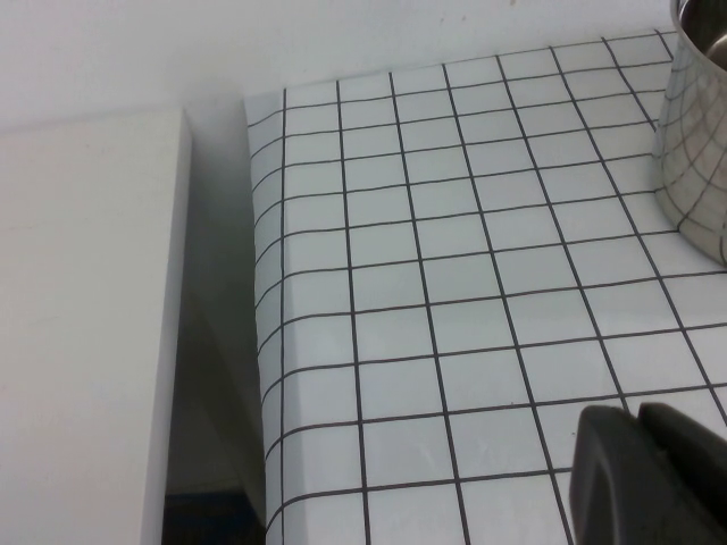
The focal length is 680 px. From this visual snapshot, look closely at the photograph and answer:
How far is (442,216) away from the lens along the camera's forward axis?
1.603 feet

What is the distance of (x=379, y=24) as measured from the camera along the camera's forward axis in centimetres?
58.5

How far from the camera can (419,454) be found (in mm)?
369

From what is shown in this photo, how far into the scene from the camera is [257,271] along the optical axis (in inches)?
19.68

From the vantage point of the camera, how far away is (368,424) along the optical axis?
15.14 inches

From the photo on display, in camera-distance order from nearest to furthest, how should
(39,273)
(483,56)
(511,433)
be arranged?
(511,433), (39,273), (483,56)

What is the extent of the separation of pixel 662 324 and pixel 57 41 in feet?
1.652

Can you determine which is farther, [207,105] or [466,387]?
[207,105]

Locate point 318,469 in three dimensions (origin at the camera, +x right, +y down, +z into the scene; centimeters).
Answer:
(-2.2, 10.1, 37.0)

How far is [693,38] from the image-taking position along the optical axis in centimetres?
47.5

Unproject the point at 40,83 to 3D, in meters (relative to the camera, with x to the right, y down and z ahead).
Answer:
(-0.271, -0.169, 0.589)

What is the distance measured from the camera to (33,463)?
0.395 meters

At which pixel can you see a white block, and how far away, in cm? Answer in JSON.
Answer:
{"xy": [92, 342], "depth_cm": 45.1}

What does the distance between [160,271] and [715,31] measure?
436mm

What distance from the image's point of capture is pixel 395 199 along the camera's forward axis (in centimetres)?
50.6

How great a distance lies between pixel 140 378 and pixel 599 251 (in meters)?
0.304

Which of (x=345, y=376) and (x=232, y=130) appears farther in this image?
(x=232, y=130)

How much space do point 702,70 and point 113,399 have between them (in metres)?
0.388
